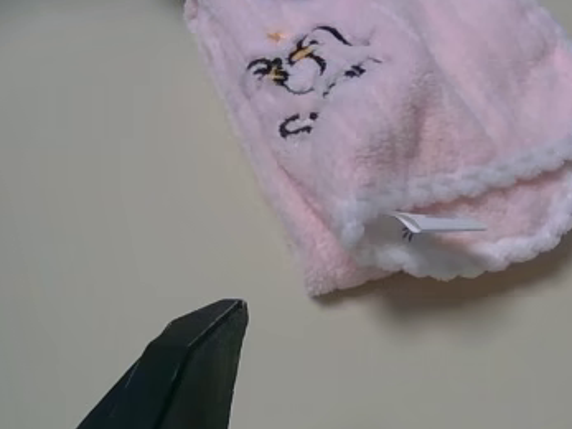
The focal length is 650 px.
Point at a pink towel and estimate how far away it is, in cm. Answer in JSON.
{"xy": [394, 76], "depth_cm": 21.7}
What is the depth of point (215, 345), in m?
0.111
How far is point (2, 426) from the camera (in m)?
0.183
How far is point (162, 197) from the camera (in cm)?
23.2
